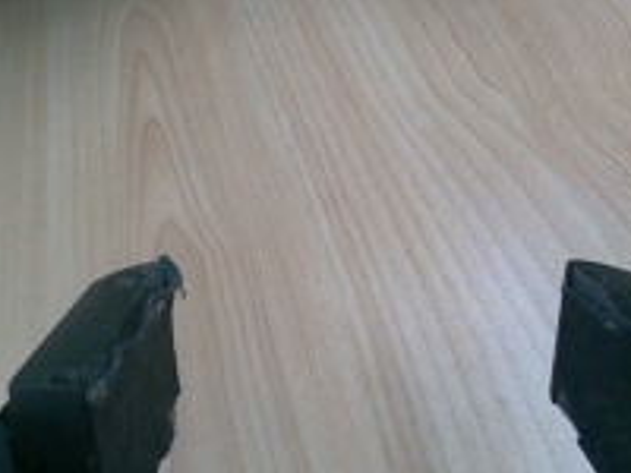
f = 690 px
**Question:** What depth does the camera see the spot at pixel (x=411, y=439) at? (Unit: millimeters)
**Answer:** 179 millimeters

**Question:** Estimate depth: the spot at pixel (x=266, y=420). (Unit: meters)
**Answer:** 0.191 meters

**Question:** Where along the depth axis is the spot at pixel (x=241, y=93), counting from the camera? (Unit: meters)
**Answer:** 0.285 meters

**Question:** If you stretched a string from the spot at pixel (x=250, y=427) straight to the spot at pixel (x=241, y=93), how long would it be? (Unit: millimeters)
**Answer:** 147 millimeters

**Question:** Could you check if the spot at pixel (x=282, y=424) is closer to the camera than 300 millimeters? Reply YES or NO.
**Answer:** YES

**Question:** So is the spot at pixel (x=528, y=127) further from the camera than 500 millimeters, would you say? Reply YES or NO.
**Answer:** NO

